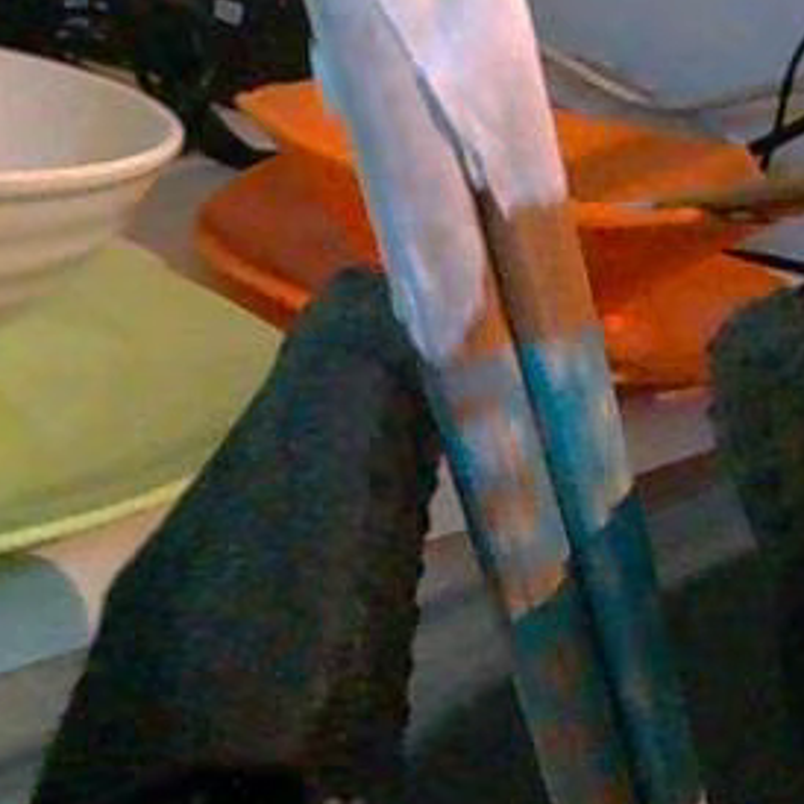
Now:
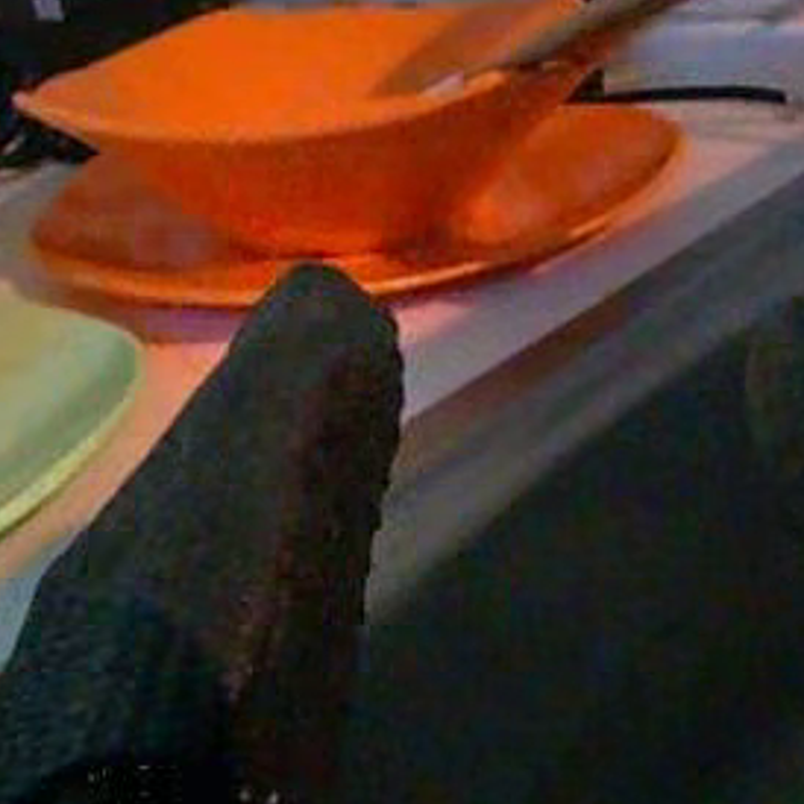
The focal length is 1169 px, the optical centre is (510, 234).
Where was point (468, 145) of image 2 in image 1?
[632, 264]
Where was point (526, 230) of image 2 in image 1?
[654, 356]
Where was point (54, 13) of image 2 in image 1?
[232, 17]
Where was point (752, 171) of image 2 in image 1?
out of view
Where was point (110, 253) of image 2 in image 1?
[263, 261]
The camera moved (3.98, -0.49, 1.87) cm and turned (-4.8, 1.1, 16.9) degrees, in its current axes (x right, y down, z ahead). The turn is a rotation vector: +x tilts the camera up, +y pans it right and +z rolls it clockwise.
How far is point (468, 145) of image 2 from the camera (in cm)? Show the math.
Match in image 1: (632, 264)
Lens distortion: small
Without the rotation = (632, 264) rotated by (4.8, -1.1, -16.9) degrees = (599, 134)
Shift in x = 599 − 468 = 131 px
Pixels from centre = 599 − 510 = 89 px
Depth = (focal length × move right − pixels from centre × move ahead) / shift = (1169 × 3.98 − 89 × 1.87) / 131 = (4652.62 − 166.43) / 131 = 4486.19 / 131 = 34.2 cm
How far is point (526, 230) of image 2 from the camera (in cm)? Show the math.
Match in image 1: (654, 356)
Lens distortion: small
Without the rotation = (654, 356) rotated by (4.8, -1.1, -16.9) degrees = (646, 215)
Shift in x = 646 − 526 = 120 px
Pixels from centre = 646 − 510 = 136 px
Depth = (focal length × move right − pixels from centre × move ahead) / shift = (1169 × 3.98 − 136 × 1.87) / 120 = (4652.62 − 254.32) / 120 = 4398.3 / 120 = 36.7 cm
